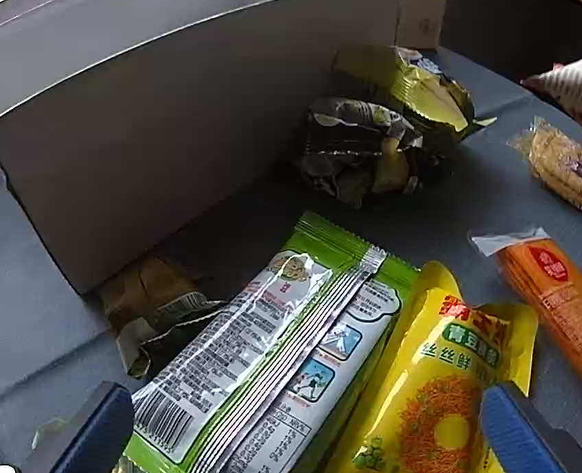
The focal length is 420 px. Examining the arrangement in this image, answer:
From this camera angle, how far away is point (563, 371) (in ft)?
0.602

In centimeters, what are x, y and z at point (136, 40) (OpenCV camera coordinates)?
(-14.6, -18.6, 34.8)

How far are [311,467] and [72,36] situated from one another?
14.41 inches

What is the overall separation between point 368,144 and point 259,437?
16.0 cm

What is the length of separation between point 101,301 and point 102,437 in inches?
5.87

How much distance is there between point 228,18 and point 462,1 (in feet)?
2.229

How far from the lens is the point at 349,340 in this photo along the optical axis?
168 mm

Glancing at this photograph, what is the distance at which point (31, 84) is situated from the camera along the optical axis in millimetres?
298

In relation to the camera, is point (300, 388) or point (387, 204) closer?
point (300, 388)

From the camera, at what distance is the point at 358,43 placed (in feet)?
0.900

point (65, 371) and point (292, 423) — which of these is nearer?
point (292, 423)

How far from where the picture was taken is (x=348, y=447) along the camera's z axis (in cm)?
15.1

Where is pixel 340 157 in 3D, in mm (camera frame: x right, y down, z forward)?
(27, -44, 230)

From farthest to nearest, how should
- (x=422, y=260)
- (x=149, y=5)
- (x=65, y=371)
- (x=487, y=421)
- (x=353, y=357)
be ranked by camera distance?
(x=149, y=5), (x=422, y=260), (x=65, y=371), (x=353, y=357), (x=487, y=421)

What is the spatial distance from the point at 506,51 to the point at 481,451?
97.3 cm

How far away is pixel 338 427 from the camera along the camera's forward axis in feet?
0.496

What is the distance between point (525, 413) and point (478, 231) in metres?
0.183

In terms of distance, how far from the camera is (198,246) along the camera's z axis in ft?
0.804

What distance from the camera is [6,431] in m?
0.165

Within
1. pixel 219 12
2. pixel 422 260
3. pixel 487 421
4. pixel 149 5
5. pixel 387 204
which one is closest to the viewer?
pixel 487 421

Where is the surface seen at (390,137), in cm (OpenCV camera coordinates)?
(5.5, -5.6, 22.7)

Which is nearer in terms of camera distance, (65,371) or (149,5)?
(65,371)

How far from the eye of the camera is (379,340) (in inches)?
6.75
